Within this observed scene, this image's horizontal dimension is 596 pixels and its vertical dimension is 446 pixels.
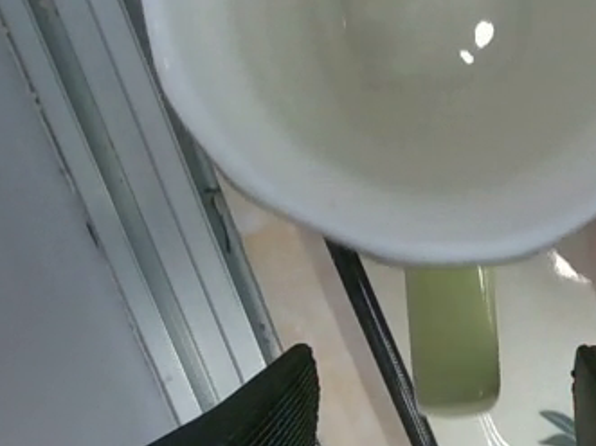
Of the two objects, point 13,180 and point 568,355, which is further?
point 13,180

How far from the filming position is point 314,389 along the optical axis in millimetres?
142

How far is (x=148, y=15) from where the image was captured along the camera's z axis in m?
0.113

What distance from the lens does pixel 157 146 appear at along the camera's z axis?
0.889 feet

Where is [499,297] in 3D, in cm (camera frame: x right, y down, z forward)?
(6.1, 2.3, 23.1)

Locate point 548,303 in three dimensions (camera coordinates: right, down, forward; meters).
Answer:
(0.076, 0.024, 0.229)

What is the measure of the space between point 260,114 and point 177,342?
0.174m

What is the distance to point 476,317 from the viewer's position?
5.07 inches

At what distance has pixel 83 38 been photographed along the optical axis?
10.87 inches

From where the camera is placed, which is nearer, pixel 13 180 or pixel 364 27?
pixel 364 27

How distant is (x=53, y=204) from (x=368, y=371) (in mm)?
121

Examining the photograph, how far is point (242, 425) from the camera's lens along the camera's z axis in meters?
0.104

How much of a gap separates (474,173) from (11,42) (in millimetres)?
209

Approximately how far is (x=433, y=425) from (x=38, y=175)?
15.3cm

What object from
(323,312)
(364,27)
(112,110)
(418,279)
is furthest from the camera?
(112,110)

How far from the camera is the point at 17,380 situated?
0.220 m

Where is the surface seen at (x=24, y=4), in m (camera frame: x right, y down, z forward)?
(-0.088, -0.072, 0.282)

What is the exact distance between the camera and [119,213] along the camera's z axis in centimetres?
28.6

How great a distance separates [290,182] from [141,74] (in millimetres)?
163

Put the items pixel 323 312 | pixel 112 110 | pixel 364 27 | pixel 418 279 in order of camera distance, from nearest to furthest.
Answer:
pixel 418 279
pixel 364 27
pixel 323 312
pixel 112 110

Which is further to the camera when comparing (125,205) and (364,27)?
(125,205)

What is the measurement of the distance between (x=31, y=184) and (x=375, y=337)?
122 mm

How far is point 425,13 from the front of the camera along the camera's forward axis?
0.701ft
